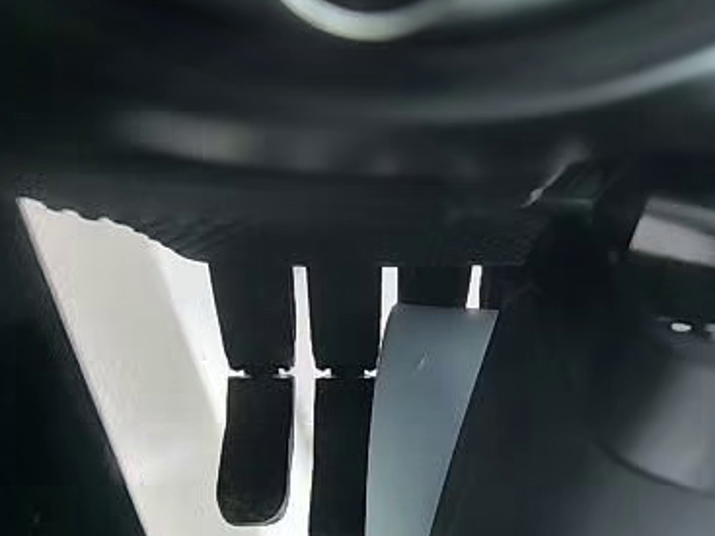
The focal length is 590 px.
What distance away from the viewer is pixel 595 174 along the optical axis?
6.2cm

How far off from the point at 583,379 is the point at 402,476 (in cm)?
5.0

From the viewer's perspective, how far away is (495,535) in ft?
0.232

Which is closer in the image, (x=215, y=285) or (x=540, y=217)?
(x=540, y=217)

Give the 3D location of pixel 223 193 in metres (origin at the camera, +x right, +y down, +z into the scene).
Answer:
(-0.015, -0.008, 0.071)

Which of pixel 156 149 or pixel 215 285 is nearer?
pixel 156 149

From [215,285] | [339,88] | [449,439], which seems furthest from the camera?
[215,285]

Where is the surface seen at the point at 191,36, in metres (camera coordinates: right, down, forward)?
(-0.013, -0.019, 0.053)

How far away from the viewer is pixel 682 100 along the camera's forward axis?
0.053 metres

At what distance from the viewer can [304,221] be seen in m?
0.080

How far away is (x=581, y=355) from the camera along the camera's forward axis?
0.203 feet

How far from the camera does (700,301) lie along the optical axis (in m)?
0.058

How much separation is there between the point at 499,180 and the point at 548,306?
1.6 cm

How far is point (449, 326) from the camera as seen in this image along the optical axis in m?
0.111

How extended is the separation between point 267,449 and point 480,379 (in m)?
0.077

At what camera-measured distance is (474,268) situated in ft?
0.361

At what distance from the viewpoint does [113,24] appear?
5.3 cm

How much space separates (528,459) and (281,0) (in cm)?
5.3

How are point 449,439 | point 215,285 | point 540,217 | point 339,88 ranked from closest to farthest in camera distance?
point 339,88
point 540,217
point 449,439
point 215,285

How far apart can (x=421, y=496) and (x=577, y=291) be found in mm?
53

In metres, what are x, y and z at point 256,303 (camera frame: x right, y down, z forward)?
(-0.022, 0.008, 0.132)

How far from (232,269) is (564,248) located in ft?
0.235

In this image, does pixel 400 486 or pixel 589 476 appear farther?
pixel 400 486
